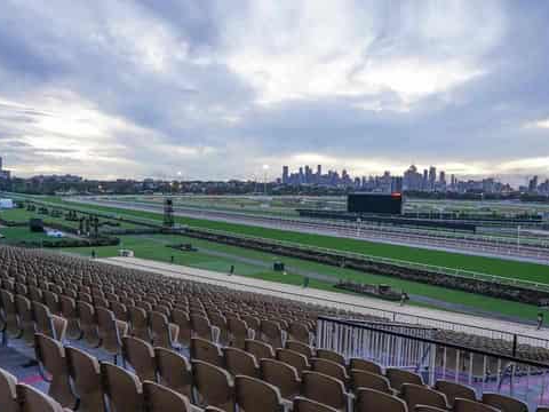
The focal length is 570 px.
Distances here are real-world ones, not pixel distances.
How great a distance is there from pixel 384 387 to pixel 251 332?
4.63 metres

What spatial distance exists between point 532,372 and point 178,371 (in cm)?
881

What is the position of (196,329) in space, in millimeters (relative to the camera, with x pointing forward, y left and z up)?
(9739, 1356, -2127)

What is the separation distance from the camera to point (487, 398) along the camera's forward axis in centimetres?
551

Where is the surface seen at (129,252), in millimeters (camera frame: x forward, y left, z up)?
(46771, 12089, -3876)

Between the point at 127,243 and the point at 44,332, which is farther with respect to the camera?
the point at 127,243

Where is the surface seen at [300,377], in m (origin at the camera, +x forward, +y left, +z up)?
(5.93, -0.27, -1.78)

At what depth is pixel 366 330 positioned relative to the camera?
30.7 ft

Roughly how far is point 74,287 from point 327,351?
6.46 meters

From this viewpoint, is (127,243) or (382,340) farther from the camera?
(127,243)

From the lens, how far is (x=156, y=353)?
5.59 metres

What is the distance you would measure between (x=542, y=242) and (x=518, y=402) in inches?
2002

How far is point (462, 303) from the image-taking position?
30805mm

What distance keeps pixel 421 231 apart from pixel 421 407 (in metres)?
56.3

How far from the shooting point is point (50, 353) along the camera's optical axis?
5.27 metres

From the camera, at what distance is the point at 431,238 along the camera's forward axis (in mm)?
51023

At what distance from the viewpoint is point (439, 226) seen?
7092 centimetres

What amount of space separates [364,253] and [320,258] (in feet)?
11.9

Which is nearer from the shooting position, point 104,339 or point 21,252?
point 104,339

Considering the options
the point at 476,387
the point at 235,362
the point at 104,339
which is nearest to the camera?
the point at 235,362

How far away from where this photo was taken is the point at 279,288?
31.5 meters

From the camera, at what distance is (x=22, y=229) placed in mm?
68392

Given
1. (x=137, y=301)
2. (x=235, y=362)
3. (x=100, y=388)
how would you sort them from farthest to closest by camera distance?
(x=137, y=301) → (x=235, y=362) → (x=100, y=388)
